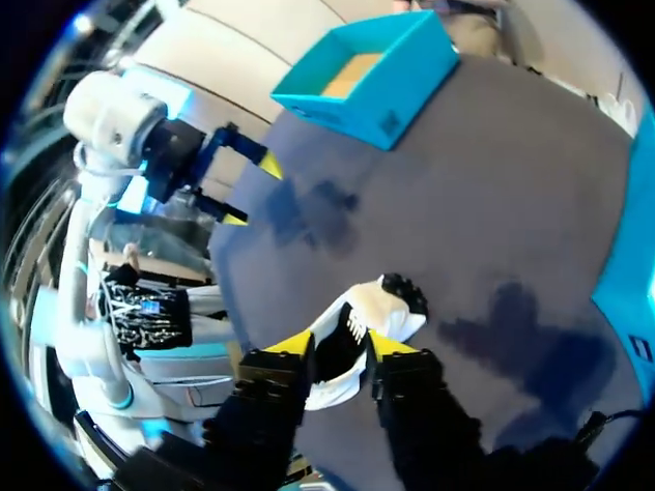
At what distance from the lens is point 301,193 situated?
500mm

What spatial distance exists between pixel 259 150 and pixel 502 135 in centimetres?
35.3

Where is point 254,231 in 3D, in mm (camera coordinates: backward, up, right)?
(-617, 42, -215)

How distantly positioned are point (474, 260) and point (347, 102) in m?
0.277

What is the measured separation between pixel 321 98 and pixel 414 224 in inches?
9.83

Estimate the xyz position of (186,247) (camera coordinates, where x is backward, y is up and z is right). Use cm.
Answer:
(-215.6, -0.6, -164.8)

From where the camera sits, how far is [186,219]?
1.937 meters

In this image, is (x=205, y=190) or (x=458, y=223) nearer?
(x=458, y=223)

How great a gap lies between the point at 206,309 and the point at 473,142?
156.3 centimetres

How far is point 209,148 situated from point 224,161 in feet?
6.282

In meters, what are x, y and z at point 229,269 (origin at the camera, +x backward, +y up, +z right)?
(-0.692, -0.081, -0.336)

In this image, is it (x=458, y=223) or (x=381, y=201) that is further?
(x=381, y=201)

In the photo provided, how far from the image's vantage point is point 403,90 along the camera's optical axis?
28.3 cm

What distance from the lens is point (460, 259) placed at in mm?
251

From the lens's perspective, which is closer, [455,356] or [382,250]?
[455,356]

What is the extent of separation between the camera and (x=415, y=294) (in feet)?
0.883

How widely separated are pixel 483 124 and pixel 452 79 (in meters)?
0.145

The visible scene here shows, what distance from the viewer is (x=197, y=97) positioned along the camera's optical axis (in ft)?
3.823

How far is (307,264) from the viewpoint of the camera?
1.438 ft

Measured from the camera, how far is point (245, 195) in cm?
72.0

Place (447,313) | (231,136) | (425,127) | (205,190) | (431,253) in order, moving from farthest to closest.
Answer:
(205,190) → (425,127) → (431,253) → (447,313) → (231,136)

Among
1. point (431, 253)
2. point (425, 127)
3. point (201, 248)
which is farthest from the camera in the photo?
point (201, 248)

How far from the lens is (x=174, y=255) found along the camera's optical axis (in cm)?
214.4
